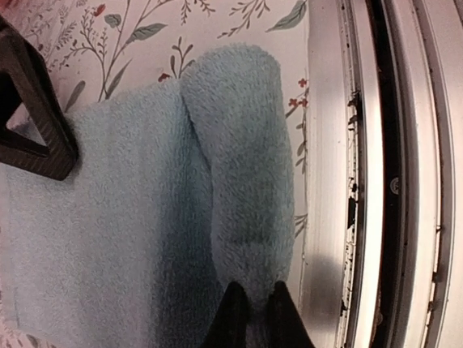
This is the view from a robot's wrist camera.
Is the separation between the light blue terry towel seen at (123, 252) and the tool tip below 40 mm? (yes/no)
Answer:
no
